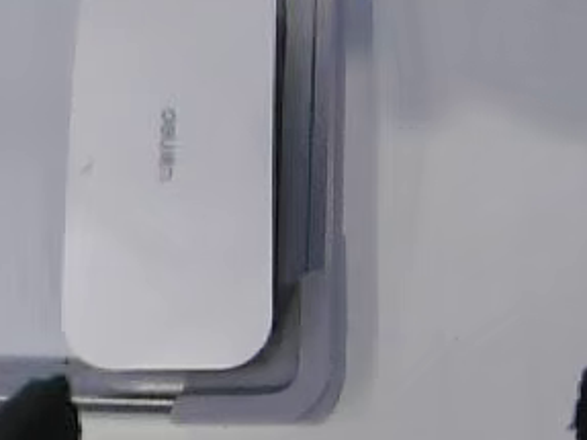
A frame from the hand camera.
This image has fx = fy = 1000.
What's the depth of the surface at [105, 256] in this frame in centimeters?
29.9 cm

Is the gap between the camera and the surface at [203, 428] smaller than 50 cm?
yes

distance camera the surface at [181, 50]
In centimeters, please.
31.3 cm

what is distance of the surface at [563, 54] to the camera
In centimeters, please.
33.6 cm

